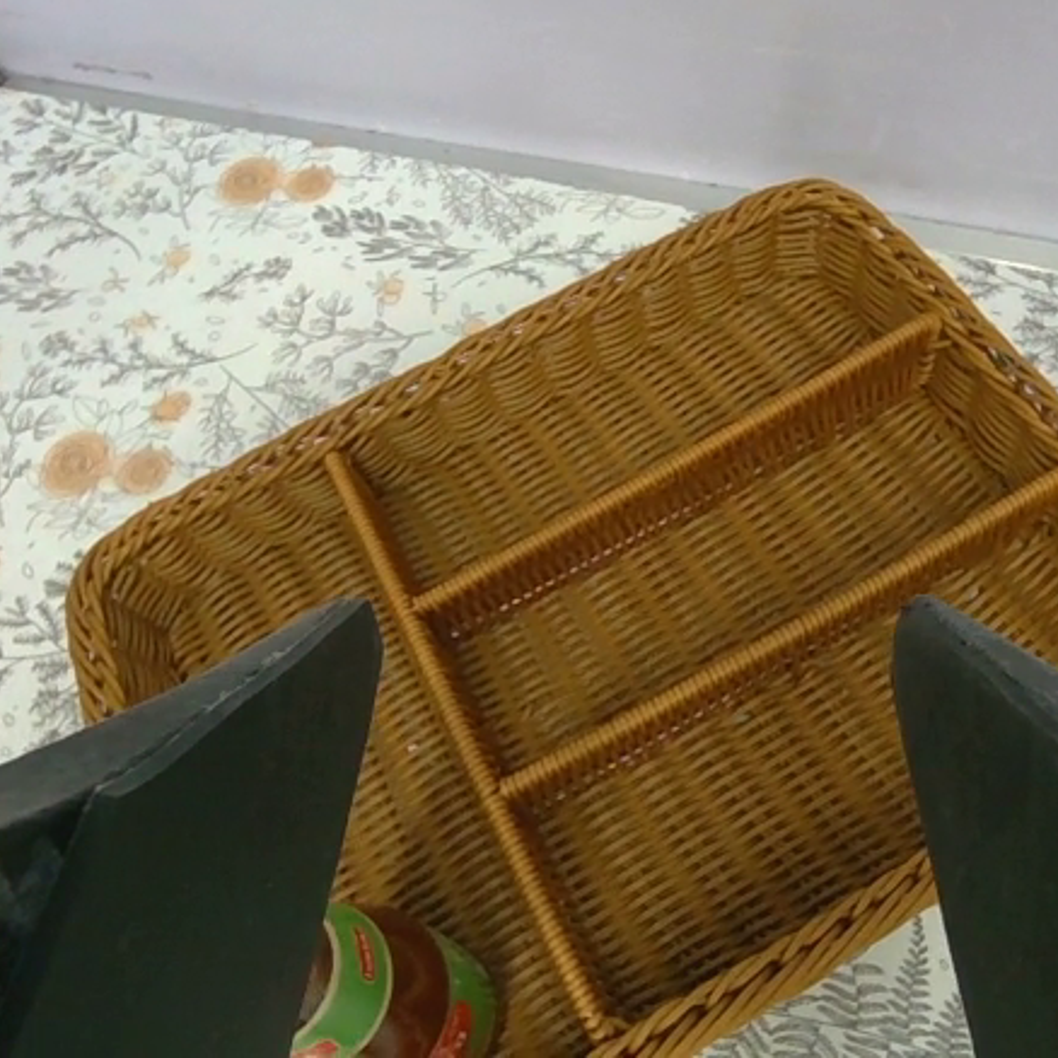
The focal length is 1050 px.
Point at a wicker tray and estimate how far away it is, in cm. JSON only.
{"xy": [643, 503], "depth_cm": 44.1}
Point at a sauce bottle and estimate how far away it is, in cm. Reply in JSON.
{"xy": [402, 998], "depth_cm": 28.6}
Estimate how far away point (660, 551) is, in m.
0.47
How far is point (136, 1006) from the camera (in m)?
0.08
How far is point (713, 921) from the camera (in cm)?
39.6
